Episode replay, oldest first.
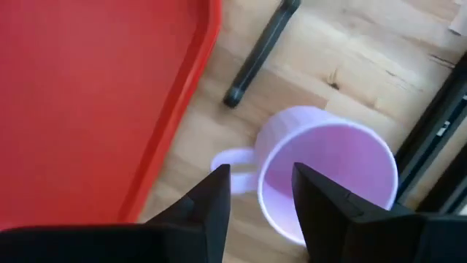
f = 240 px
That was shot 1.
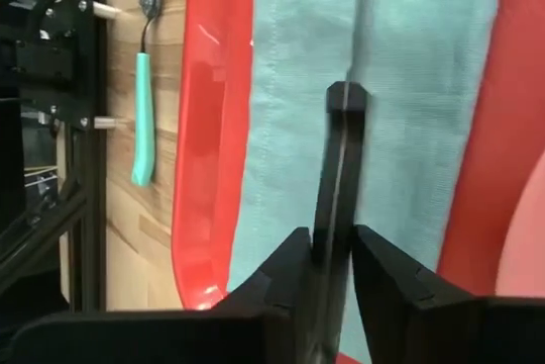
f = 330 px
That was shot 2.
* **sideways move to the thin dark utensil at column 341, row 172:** 2 mm to the right
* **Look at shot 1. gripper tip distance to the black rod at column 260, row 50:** 121 mm
